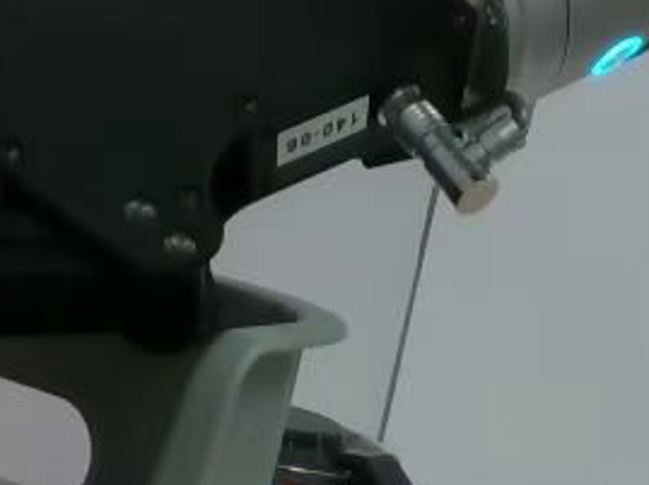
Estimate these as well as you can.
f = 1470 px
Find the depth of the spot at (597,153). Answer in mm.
It's about 887 mm away.
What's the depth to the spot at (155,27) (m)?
Maybe 0.29 m.
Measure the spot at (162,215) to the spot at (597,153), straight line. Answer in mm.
646 mm or so.
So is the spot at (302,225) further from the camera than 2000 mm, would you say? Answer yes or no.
No.
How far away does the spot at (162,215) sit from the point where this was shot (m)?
Roughly 0.27 m from the viewpoint.
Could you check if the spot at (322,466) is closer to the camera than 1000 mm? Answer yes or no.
Yes.
